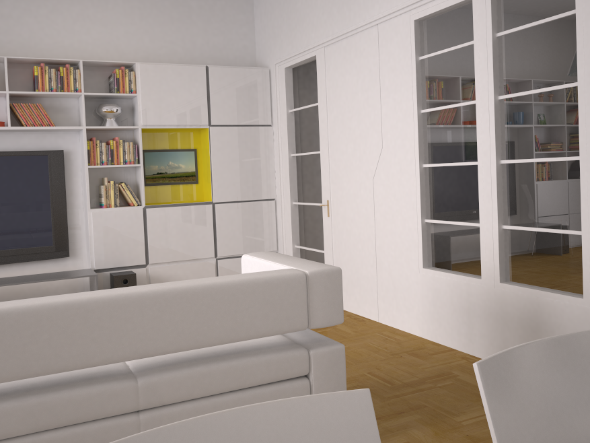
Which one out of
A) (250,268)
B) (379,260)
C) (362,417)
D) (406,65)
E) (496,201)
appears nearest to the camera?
(362,417)

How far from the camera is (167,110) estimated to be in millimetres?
6125

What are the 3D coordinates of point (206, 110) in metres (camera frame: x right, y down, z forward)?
(-0.94, -1.19, 6.31)

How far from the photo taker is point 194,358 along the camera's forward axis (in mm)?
2532

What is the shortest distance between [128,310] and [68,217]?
412 cm

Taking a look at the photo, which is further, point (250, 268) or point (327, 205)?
point (327, 205)

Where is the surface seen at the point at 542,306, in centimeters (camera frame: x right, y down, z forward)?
(145, 50, 354)

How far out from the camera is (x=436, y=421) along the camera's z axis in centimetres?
307

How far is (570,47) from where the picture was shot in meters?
3.26

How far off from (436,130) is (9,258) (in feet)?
13.7

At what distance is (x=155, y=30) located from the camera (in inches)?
252

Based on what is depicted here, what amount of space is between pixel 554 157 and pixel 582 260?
0.59 metres

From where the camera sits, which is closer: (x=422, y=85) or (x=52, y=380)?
(x=52, y=380)

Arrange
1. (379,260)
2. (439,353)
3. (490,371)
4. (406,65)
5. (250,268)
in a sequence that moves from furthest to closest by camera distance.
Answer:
(379,260) → (406,65) → (439,353) → (250,268) → (490,371)

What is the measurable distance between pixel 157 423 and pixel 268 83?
4.86 metres

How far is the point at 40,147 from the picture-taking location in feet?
19.3

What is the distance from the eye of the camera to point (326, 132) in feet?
18.4

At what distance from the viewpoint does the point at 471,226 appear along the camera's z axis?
4065 mm

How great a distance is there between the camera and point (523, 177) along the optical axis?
3.63m

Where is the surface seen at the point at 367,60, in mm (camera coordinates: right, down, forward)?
(606, -1337, 4923)

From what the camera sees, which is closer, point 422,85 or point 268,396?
point 268,396

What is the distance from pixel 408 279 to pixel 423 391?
4.29 feet

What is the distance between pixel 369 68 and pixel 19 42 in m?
3.50
